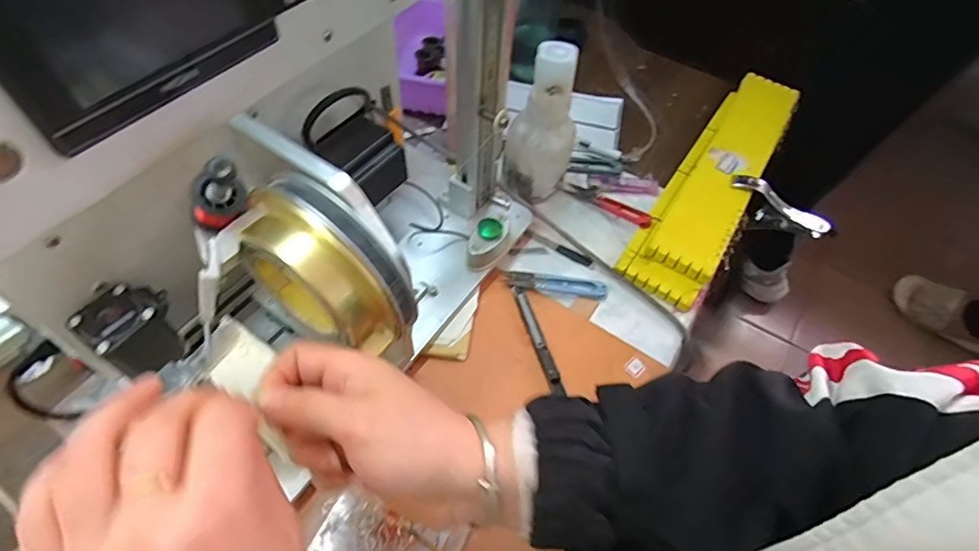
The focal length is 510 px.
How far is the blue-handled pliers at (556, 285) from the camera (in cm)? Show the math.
Edges: (506, 277), (607, 292)
Real span parallel to the image plane ≈ 9.8 cm
Apparent span = √((607 − 506)² + (292 − 277)²) = 102 px
Distance from the camera = focal length × real span ÷ apparent span = 510 × 9.8 ÷ 102 = 49.0 cm
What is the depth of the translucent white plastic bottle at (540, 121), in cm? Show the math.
Edges: (569, 42), (524, 199)
Real span parallel to the image plane ≈ 15.7 cm
Apparent span = √((569 − 524)² + (199 − 42)²) = 163 px
Distance from the camera = focal length × real span ÷ apparent span = 510 × 15.7 ÷ 163 = 49.1 cm
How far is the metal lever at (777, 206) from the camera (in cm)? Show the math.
Edges: (733, 177), (834, 231)
Real span parallel to the image plane ≈ 12.7 cm
Apparent span = √((834 − 733)² + (231 − 177)²) = 115 px
Distance from the camera = focal length × real span ÷ apparent span = 510 × 12.7 ÷ 115 = 56.3 cm
